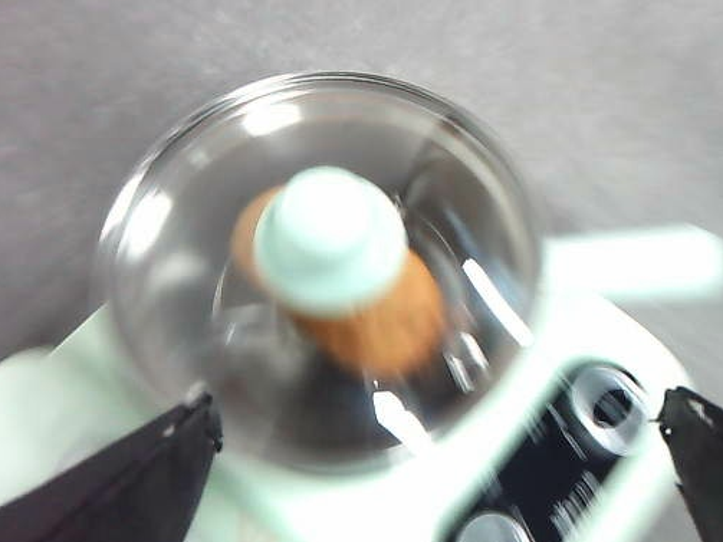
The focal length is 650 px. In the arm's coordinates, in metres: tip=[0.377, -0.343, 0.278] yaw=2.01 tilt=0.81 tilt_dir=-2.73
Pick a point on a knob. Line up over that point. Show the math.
Knob: at (332, 239)
Spot straight below the gripper: (436, 502)
Gap right in the picture ≈ -0.033 m
Gap up in the picture ≈ 0.065 m
Picture right, in the arm's axes = (cos(yaw), sin(yaw)) = (cos(2.01), sin(2.01)) = (-0.425, 0.905)
Picture up, in the arm's axes = (-sin(yaw), cos(yaw)) = (-0.905, -0.425)
Move = gap right * picture right + gap up * picture up = -0.033 * (-0.425, 0.905) + 0.065 * (-0.905, -0.425) = (-0.045, -0.057) m
Target = tip + move = (0.377, -0.343) + (-0.045, -0.057) = (0.332, -0.400) m
Length of the move = sqrt((-0.045)^2 + (-0.057)^2) = 0.073 m
Lined up before the move (within 0.02 m)? 0.073 >= 0.02, so no
